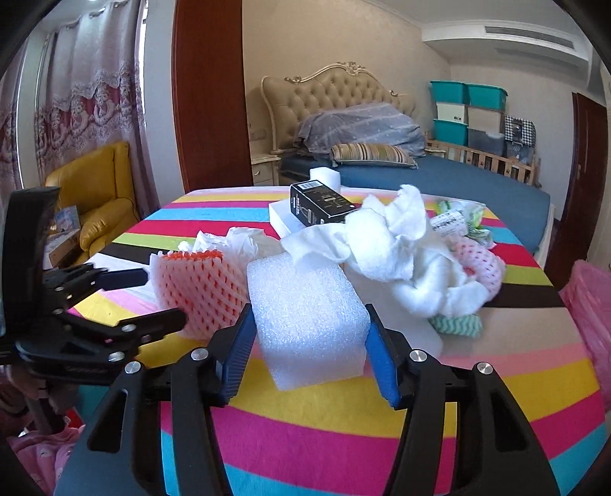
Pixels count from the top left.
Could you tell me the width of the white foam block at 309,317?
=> Close to 51 millimetres.
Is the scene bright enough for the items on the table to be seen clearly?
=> Yes, the scene is well lit and the items on the table are clearly visible.
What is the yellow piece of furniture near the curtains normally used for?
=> It is an armchair, which is normally used for sitting.
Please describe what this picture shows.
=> A black gripper with blue pads is positioned at a white foam block on a table with a colourful striped covering and a pile of assorted items, with a bedroom in the background.
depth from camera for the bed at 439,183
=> It's about 1069 millimetres away.
